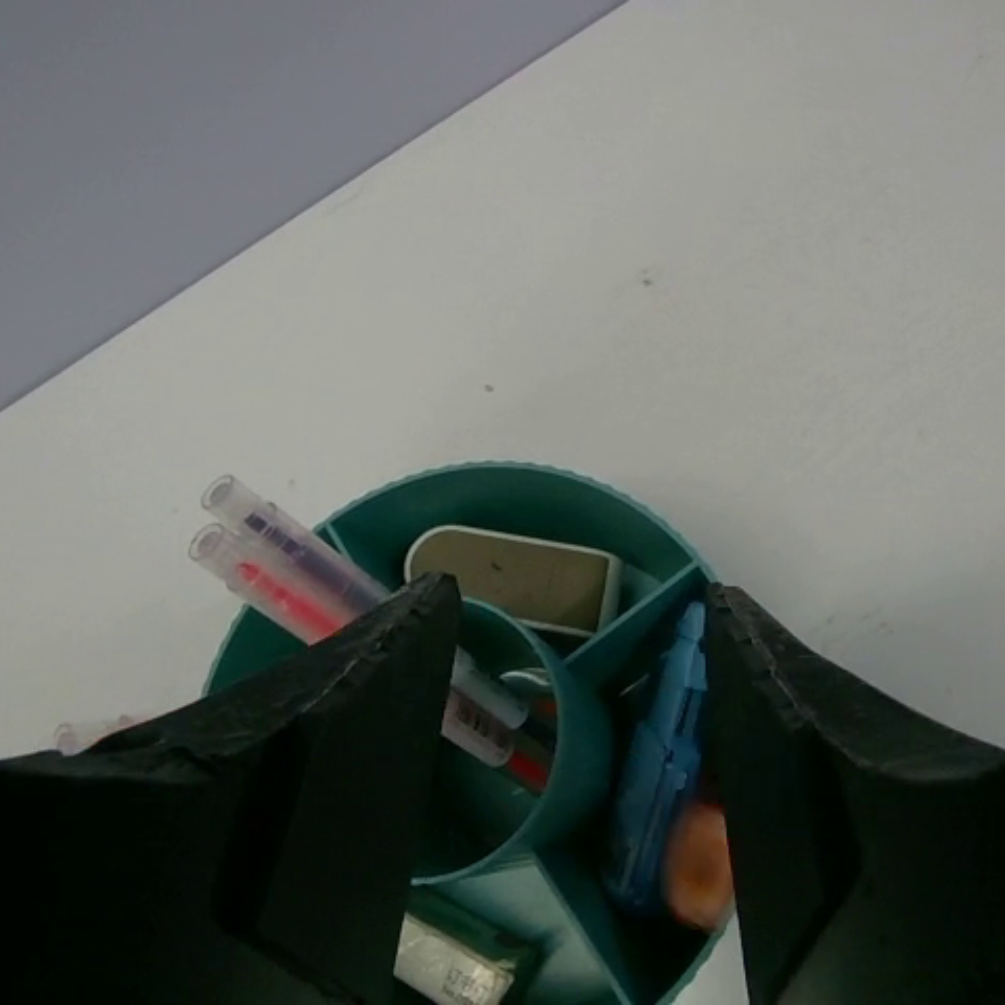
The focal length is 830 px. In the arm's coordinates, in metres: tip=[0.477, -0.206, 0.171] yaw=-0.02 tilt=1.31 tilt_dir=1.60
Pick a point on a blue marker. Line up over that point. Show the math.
Blue marker: pixel (662, 765)
Spot straight below the gripper: (640, 697)
Gap right in the image ≈ 0.006 m
Gap up in the image ≈ -0.019 m
Image right, in the arm's axes = (cos(yaw), sin(yaw)) = (cos(-0.02), sin(-0.02)) = (1.000, -0.020)
Image up, in the arm's axes = (-sin(yaw), cos(yaw)) = (0.020, 1.000)
Move = gap right · image right + gap up · image up = 0.006 · (1.000, -0.020) + (-0.019) · (0.020, 1.000) = (0.006, -0.019) m
Target = tip + move = (0.477, -0.206) + (0.006, -0.019) = (0.483, -0.225) m
Length of the move = √(0.006² + (-0.019)²) = 0.01992 m
Lined up before moving (within 0.02 m)? 0.01992 < 0.02, so yes
